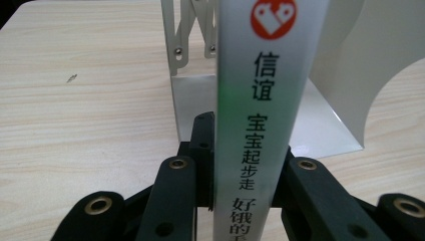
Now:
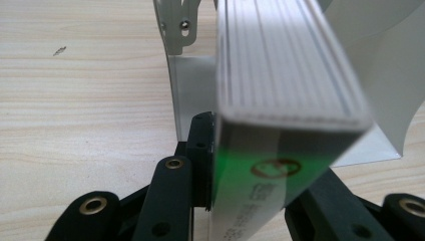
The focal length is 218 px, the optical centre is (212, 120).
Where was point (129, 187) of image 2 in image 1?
[140, 187]
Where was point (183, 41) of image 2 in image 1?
[178, 64]
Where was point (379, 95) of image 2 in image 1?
[342, 99]
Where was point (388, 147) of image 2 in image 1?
[352, 141]
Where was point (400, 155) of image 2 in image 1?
[362, 147]
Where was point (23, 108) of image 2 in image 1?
[46, 128]
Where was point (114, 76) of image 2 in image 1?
[121, 97]
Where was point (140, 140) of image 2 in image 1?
[147, 148]
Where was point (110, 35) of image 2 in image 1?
[114, 62]
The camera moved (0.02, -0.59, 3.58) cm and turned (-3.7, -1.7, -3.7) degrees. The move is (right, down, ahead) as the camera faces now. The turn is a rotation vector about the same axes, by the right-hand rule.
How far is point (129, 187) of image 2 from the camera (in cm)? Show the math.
Same point in image 1: (140, 187)
Lens distortion: small
Without the rotation = (140, 187) rotated by (3.7, 1.7, 3.7) degrees = (145, 167)
Disparity in y = 167 − 187 = -20 px
Pixels from centre = 167 − 120 = 47 px
Depth = (focal length × move down − pixels from centre × move ahead) ÷ disparity = (218 × (-0.59) − 47 × 3.58) ÷ (-20) = (-128.62 − 168.26) ÷ (-20) = -296.88 ÷ (-20) = 14.8 cm
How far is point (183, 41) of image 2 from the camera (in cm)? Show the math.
Same point in image 1: (178, 64)
Lens distortion: small
Without the rotation = (178, 64) rotated by (3.7, 1.7, 3.7) degrees = (188, 47)
Disparity in y = 47 − 41 = 6 px, too small to triangulate
Estimated depth ≈ 21.3 cm
